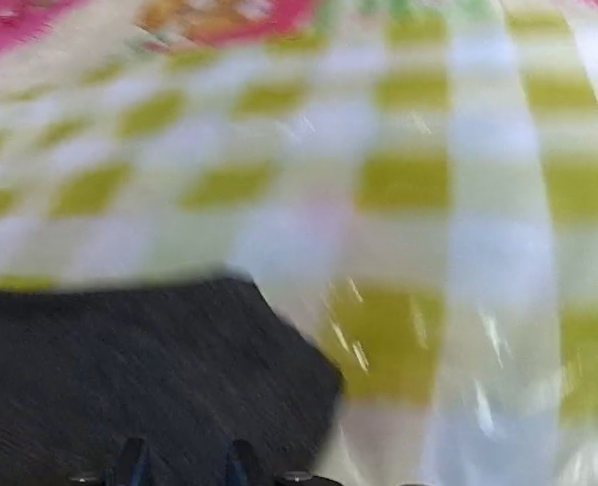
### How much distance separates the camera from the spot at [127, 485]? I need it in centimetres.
About 9.3 cm.

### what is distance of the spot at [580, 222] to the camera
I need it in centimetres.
About 26.0 cm.

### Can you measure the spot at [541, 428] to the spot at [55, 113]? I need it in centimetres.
About 51.9 cm.

